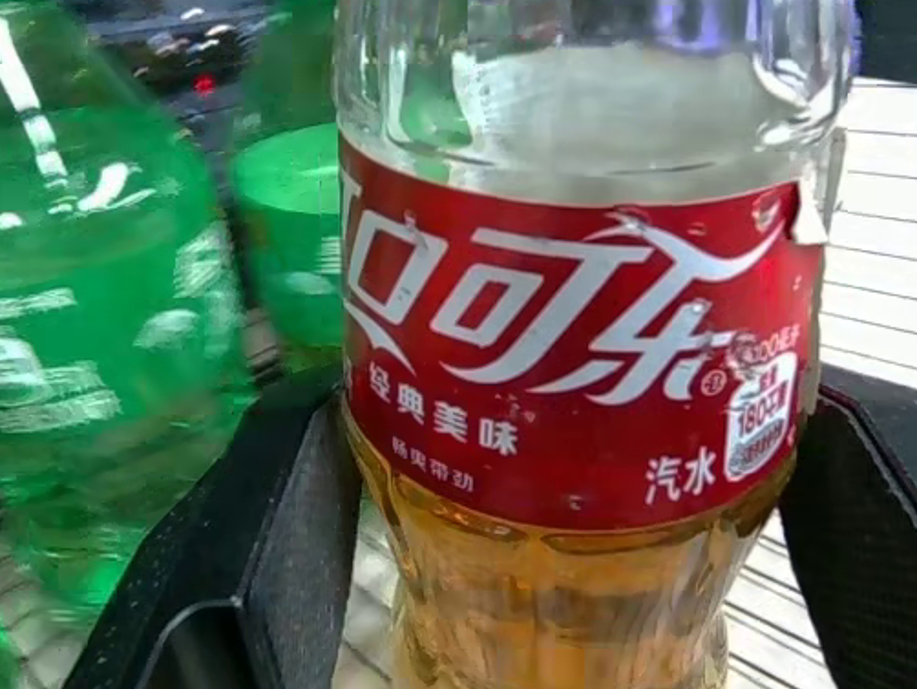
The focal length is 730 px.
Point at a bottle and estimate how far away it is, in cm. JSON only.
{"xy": [543, 218], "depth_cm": 5.8}
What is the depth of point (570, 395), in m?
0.06
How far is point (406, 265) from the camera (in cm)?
6.3
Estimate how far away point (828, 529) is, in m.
0.08
